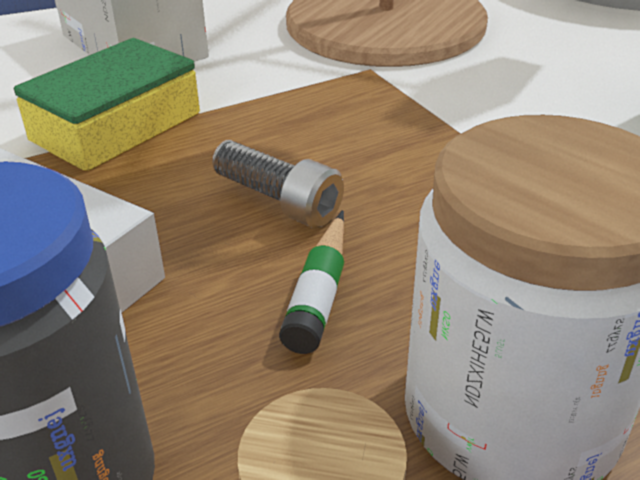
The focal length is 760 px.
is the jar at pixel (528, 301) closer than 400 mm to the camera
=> Yes.
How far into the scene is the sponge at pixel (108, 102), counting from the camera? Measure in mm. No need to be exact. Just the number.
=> 414
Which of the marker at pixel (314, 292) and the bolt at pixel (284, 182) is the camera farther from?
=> bolt
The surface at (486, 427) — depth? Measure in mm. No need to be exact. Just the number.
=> 236
